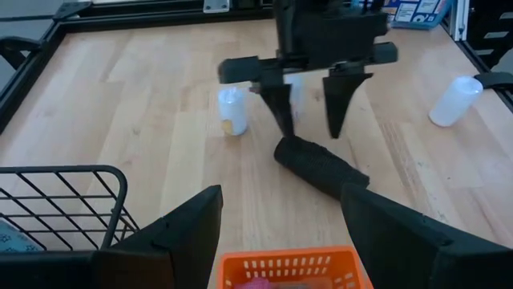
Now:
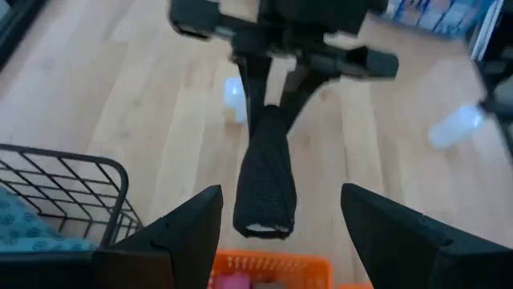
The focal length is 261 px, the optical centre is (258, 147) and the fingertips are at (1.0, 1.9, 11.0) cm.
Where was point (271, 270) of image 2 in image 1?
[293, 274]
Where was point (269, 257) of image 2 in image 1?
[289, 255]
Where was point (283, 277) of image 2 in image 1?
[306, 277]
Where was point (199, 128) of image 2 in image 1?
[200, 145]
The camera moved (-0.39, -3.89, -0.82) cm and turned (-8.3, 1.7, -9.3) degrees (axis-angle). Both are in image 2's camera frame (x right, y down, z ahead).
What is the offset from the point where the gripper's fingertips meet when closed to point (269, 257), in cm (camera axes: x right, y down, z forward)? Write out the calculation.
Same point in image 1: (289, 255)
Lens distortion: small
With the camera's turn undone = (289, 255) rotated by (8.3, -1.7, 9.3) degrees = (266, 216)
Parallax in y = 216 - 257 = -41 px
Pixels from centre = 216 - 147 = 69 px
Depth = (focal length * move down - pixels from centre * move ahead) / parallax = (261 * (-3.89) - 69 * (-0.82)) / (-41) = (-1015.29 - (-56.58)) / (-41) = -958.71 / (-41) = 23.4 cm
Right of the camera = (x - centre x) * depth / focal length = (269 - 258) * 23.4 / 261 = 1.0 cm
Down from the camera = (y - centre y) * depth / focal length = (257 - 147) * 23.4 / 261 = 9.9 cm
Offset = (right, down, depth) - fingertips = (1.0, 9.9, 23.4) - (1.0, 1.9, 11.0) = (0.0, 8.0, 12.4) cm
Between the fingers? no
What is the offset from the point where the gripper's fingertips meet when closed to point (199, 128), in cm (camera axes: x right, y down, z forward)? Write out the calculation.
Same point in image 1: (200, 145)
Lens distortion: small
With the camera's turn undone = (200, 145) rotated by (8.3, -1.7, 9.3) degrees = (195, 97)
Parallax in y = 97 - 128 = -31 px
Pixels from centre = 97 - 147 = -50 px
Depth = (focal length * move down - pixels from centre * move ahead) / parallax = (261 * (-3.89) - (-50) * (-0.82)) / (-31) = (-1015.29 - 41) / (-31) = -1056.29 / (-31) = 34.1 cm
Right of the camera = (x - centre x) * depth / focal length = (199 - 258) * 34.1 / 261 = -7.7 cm
Down from the camera = (y - centre y) * depth / focal length = (128 - 147) * 34.1 / 261 = -2.5 cm
Offset = (right, down, depth) - fingertips = (-7.7, -2.5, 34.1) - (1.0, 1.9, 11.0) = (-8.7, -4.4, 23.1) cm
Between the fingers? no
